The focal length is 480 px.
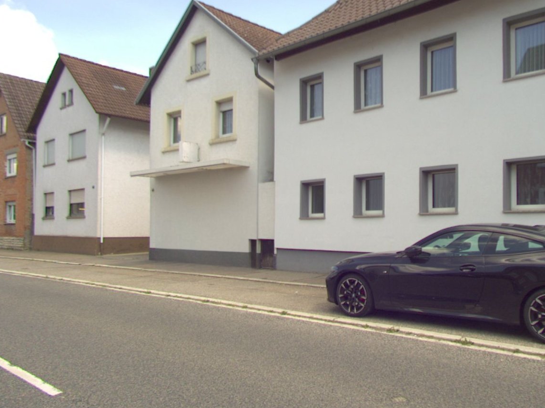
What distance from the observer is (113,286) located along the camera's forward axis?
12291 mm

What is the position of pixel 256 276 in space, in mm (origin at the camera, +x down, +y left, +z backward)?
(1931, 408, -13031)

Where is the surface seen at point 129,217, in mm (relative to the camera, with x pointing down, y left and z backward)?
(611, 6619, -23235)

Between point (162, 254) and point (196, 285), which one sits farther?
point (162, 254)

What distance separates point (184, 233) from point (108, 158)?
24.9 ft

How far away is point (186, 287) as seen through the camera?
459 inches

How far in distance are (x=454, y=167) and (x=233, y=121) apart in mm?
7822

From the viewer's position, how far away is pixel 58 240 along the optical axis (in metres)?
25.1

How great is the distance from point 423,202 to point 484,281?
4.96m

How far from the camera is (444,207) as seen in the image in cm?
1081

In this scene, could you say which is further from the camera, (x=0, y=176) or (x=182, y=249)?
(x=0, y=176)

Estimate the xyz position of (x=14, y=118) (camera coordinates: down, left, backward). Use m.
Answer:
(-4.77, 14.69, -29.35)

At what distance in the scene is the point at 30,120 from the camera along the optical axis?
98.3ft

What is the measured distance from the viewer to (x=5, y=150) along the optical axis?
3075cm

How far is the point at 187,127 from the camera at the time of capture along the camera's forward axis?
1719cm

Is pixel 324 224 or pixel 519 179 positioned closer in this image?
pixel 519 179

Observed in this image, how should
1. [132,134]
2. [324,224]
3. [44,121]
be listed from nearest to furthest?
[324,224] → [132,134] → [44,121]

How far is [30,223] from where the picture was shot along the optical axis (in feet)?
93.1

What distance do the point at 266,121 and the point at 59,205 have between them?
1509 centimetres

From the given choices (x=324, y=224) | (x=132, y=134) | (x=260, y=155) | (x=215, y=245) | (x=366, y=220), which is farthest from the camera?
(x=132, y=134)

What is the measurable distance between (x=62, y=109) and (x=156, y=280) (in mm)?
15984

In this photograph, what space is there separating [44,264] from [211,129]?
972 centimetres

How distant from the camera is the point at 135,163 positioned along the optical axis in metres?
23.6
